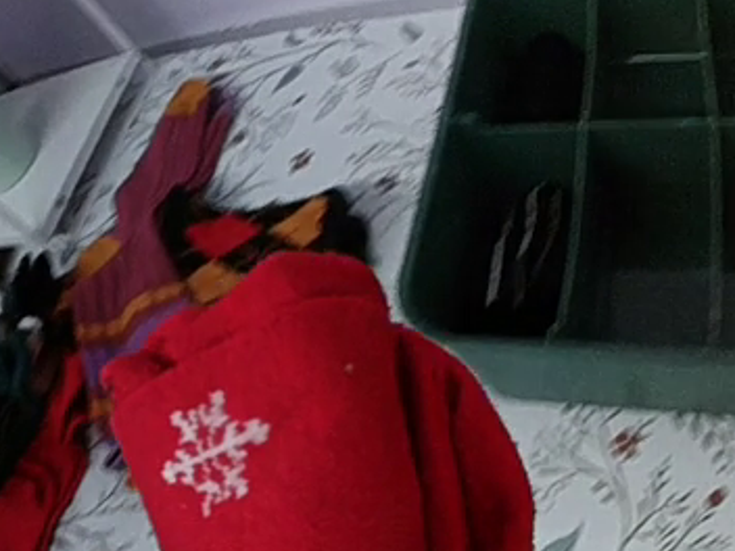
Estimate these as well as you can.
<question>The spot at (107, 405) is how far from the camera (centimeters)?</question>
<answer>Estimated at 40.9cm.</answer>
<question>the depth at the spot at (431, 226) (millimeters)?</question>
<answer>Close to 301mm.</answer>
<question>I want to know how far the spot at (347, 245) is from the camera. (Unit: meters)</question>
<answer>0.397m or so.</answer>
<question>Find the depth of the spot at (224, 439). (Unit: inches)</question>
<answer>About 3.2in from the camera.</answer>
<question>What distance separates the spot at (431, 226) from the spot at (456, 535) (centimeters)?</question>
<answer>Best guess: 22.5cm.</answer>
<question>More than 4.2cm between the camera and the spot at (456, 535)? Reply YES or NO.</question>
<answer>YES</answer>
